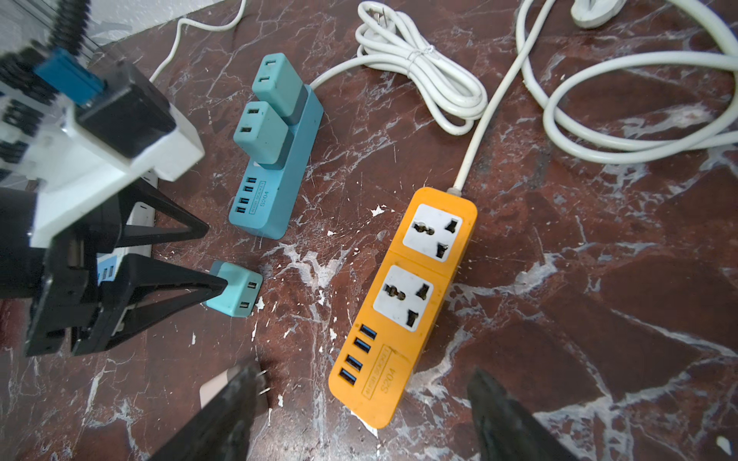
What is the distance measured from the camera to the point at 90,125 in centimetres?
12.1

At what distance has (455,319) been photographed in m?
0.20

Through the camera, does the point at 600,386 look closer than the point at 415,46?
Yes

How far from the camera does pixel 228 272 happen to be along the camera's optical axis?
24.7 centimetres

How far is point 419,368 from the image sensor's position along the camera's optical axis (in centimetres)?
19.7

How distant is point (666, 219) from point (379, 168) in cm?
21.4

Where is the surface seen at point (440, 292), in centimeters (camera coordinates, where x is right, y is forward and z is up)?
(5.6, 17.9, -3.9)

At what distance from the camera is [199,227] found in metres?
0.24

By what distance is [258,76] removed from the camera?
242 mm

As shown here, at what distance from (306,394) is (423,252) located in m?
0.15

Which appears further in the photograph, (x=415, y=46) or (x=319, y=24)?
(x=319, y=24)

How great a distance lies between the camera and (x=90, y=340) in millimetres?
154

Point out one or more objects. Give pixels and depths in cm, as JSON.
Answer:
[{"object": "orange power strip", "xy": [412, 287], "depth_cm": 18.6}, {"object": "teal power strip", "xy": [279, 176], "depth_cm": 25.8}]

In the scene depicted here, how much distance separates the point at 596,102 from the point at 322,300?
281 millimetres

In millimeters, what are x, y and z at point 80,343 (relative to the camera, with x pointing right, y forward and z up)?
(-164, 153, -61)

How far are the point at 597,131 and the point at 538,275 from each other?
4.82 inches

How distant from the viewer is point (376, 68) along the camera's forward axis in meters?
0.29

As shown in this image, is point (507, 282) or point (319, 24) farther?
point (319, 24)
